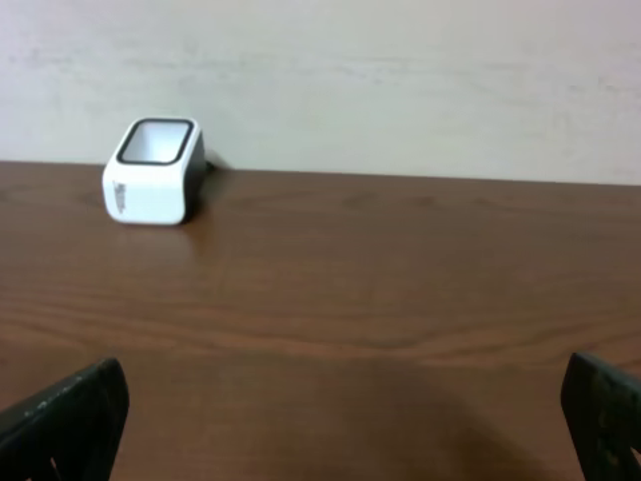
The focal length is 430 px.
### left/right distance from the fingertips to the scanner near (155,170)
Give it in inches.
Laterally, the scanner near (155,170) lies away from the gripper tips by 7.5 in left.

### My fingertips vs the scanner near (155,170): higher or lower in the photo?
The fingertips are lower in the photo.

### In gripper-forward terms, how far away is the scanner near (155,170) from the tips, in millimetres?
Looking down the gripper's axis, the fingertips are behind the scanner near (155,170) by 360 mm.

